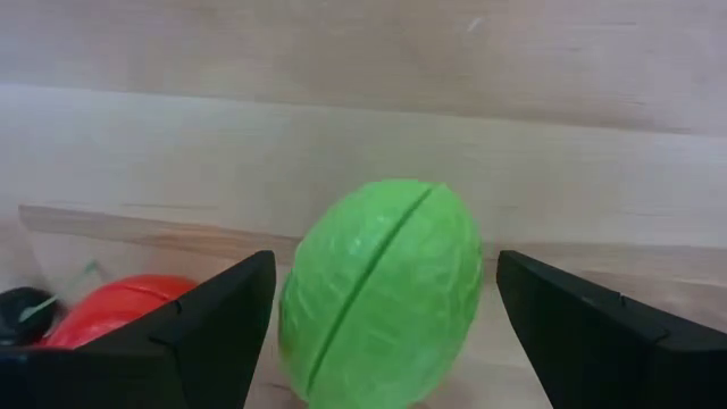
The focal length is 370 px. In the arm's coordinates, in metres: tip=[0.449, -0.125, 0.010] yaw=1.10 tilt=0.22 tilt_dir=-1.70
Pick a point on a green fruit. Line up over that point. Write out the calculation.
Green fruit: pixel (379, 299)
Going straight down, the gripper lands at: (397, 266)
Gap right in the picture: about -0.001 m
Gap up in the picture: about 0.012 m, ignoring height (the point only appears below the landing spot because of the viewpoint)
Picture right, in the arm's axes = (cos(yaw), sin(yaw)) = (cos(1.10), sin(1.10)) = (0.454, 0.891)
Picture up, in the arm's axes = (-sin(yaw), cos(yaw)) = (-0.891, 0.454)
Move = gap right * picture right + gap up * picture up = -0.001 * (0.454, 0.891) + 0.012 * (-0.891, 0.454) = (-0.011, 0.005) m
New position = tip + move = (0.449, -0.125) + (-0.011, 0.005) = (0.438, -0.120) m
Length of the move = sqrt((-0.011)^2 + 0.005^2) = 0.012 m
Lined up before the move (within 0.02 m)? 0.012 < 0.02, so yes
